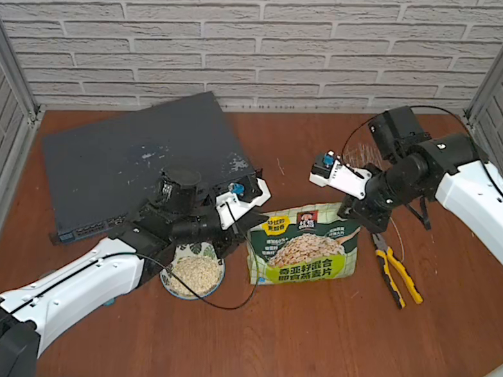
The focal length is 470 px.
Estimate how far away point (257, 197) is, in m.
0.69
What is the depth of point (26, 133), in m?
1.24
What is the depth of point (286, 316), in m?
0.89
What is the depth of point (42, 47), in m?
1.12
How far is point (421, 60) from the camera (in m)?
1.15
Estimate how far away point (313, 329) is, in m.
0.87
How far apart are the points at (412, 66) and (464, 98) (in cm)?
20.0
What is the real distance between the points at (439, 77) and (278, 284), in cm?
69.0
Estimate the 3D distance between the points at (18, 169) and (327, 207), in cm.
76.9
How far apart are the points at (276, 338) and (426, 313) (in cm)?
29.6
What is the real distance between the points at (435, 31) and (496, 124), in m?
0.31
